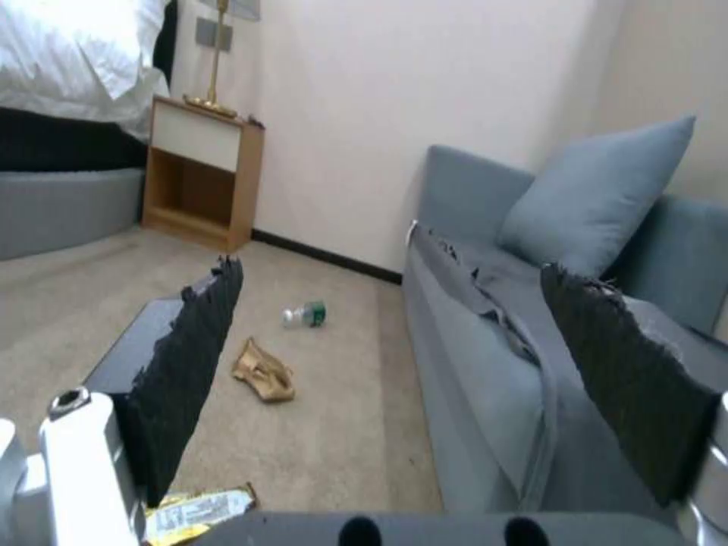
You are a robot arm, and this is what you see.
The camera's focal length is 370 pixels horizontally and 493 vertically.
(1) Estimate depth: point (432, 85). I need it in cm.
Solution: ~184.1 cm
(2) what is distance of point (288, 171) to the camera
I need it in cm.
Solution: ~191.6 cm
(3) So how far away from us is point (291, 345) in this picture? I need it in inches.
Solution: ~43.0 in
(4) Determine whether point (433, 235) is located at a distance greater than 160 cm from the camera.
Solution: No
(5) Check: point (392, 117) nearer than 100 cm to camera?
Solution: No
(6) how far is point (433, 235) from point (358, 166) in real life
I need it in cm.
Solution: ~75.6 cm
